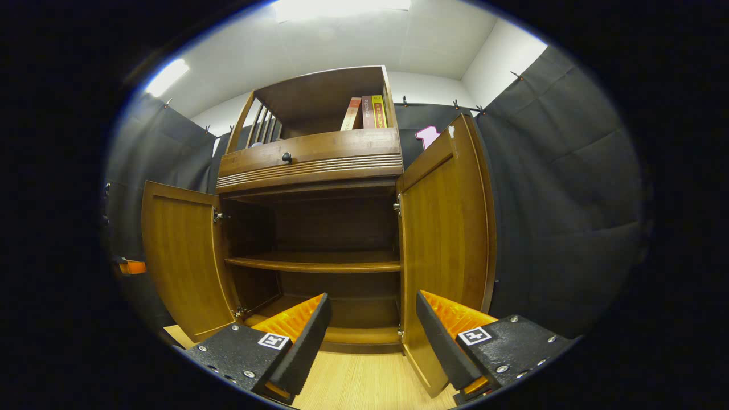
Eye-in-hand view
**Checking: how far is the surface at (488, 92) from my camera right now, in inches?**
Maybe 51.6 inches.

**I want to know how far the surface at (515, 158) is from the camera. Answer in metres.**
Maybe 0.757 metres.

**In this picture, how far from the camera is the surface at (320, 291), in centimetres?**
Maybe 82.9 centimetres.

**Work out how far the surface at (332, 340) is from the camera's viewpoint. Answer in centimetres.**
Around 46.5 centimetres.

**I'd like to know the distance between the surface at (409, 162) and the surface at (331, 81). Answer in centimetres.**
About 65.9 centimetres, straight-line.

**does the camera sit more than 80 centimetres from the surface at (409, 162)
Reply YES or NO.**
YES.

